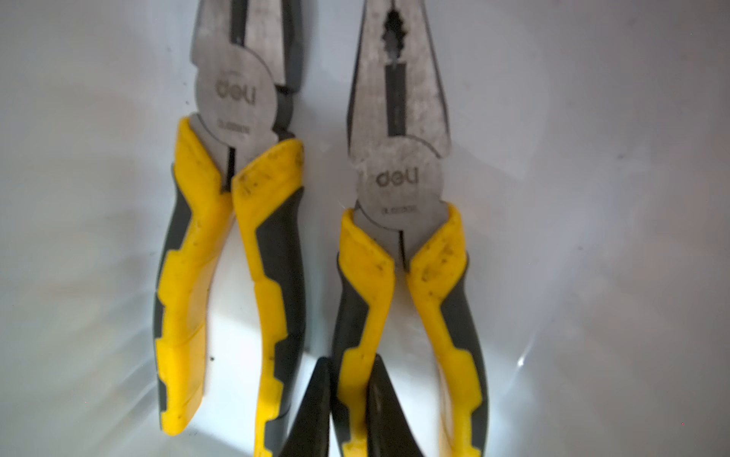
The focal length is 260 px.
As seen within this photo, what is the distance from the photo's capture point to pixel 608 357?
0.241 feet

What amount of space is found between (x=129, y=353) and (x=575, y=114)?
15.5 centimetres

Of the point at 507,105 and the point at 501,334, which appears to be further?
the point at 501,334

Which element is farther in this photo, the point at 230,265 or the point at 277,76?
the point at 230,265

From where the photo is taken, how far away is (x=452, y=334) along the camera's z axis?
0.067 metres

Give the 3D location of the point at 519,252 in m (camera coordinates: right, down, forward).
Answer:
(0.050, 0.007, 0.076)

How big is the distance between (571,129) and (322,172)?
65mm

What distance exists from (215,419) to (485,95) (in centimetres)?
16.0

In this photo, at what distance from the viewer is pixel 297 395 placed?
4.17 inches

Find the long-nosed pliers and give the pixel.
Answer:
[398, 118]

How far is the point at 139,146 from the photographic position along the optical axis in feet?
0.253

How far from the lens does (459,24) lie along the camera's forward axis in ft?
0.200

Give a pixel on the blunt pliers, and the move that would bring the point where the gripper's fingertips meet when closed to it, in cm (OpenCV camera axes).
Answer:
(237, 90), offset (-2.9, -8.2, -3.1)

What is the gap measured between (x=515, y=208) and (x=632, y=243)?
0.030 m

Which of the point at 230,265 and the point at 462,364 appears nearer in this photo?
the point at 462,364

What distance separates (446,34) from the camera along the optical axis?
62 mm

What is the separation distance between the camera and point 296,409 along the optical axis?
10.6cm

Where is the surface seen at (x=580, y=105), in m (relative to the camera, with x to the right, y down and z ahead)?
(0.056, -0.027, 0.062)

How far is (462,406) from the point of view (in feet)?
0.239
